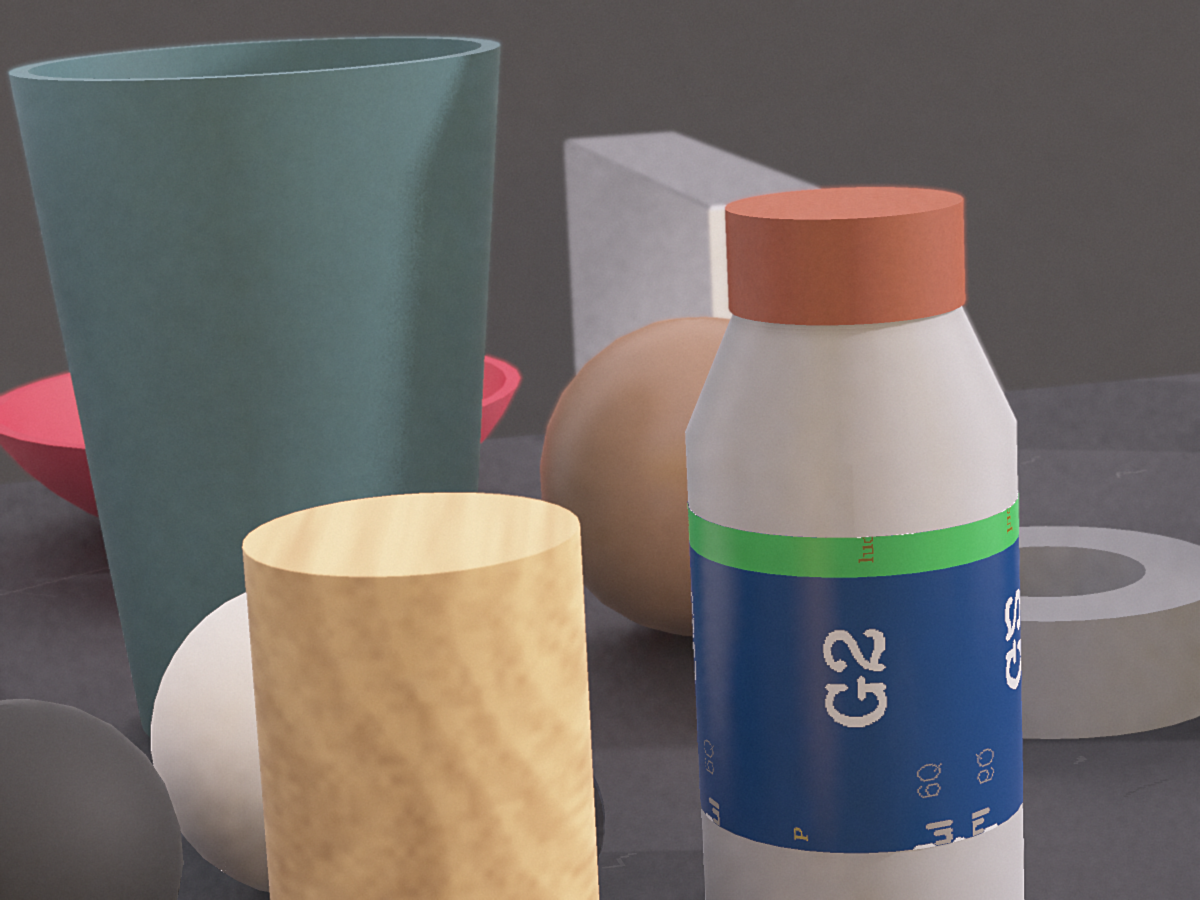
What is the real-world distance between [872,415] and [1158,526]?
0.771 ft

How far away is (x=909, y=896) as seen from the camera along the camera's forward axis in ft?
1.136

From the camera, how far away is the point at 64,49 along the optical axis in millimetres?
3881

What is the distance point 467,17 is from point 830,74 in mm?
535

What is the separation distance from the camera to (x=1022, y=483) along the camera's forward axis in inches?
23.50

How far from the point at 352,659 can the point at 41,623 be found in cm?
28.1

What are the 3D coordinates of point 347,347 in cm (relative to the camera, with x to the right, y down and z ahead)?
(-3.8, -1.6, 42.0)

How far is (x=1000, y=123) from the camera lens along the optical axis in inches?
160.28

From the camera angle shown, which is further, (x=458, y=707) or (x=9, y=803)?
(x=9, y=803)

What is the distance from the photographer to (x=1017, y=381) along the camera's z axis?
13.637ft

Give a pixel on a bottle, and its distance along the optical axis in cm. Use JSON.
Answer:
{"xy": [855, 563], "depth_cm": 33.7}

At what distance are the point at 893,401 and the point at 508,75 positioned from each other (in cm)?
367.3

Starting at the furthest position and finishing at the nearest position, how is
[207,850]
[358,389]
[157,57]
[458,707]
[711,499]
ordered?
[157,57]
[358,389]
[207,850]
[711,499]
[458,707]

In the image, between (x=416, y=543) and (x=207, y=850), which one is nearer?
(x=416, y=543)

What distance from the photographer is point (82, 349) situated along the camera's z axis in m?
0.432

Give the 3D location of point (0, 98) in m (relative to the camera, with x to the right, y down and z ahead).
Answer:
(-0.842, -0.493, 3.884)

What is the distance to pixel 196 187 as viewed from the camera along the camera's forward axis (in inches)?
16.12

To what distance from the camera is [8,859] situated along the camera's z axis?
0.323 meters
